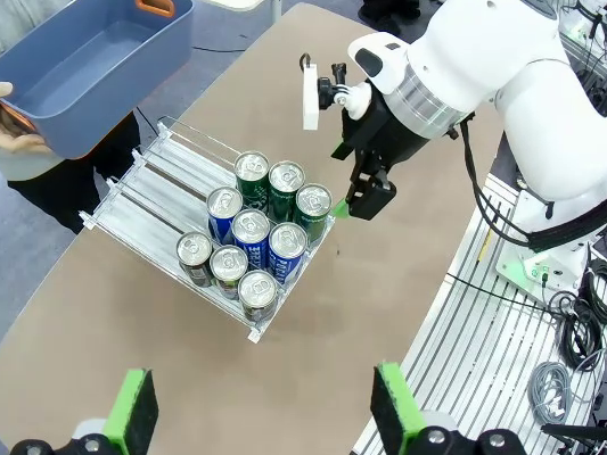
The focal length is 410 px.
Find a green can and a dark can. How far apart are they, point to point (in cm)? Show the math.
Green can: pixel (252, 164), depth ≈ 58.5 cm
Dark can: pixel (252, 226), depth ≈ 55.3 cm
Difference in the image plane ≈ 9.2 cm
Depth difference = 58.5 − 55.3 = 3.2 cm
Straight-line distance = √(difference in the image plane² + depth difference²) = √(9.2² + 3.2²) = 9.7 cm
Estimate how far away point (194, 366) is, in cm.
62.2
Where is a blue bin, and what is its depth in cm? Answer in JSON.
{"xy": [82, 69], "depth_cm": 54.3}
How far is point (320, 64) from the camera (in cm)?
84.4
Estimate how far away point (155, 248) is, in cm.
68.5
